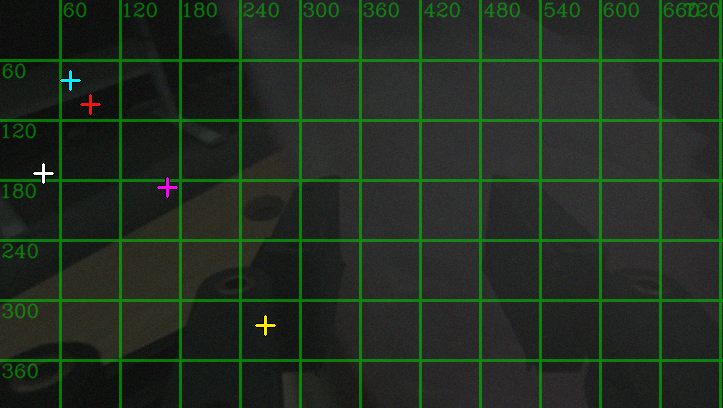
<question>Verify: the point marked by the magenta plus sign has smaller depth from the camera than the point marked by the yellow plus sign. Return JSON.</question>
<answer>{"estimate": false}</answer>
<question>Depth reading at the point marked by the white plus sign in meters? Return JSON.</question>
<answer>{"estimate_m": 1.83}</answer>
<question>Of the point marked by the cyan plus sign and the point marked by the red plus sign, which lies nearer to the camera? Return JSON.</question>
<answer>{"estimate": "point marked by the cyan plus sign"}</answer>
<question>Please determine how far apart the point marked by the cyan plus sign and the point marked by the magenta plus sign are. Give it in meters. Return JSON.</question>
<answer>{"estimate_m": 0.58}</answer>
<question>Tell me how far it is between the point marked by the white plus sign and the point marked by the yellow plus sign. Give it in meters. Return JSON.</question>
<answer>{"estimate_m": 2.18}</answer>
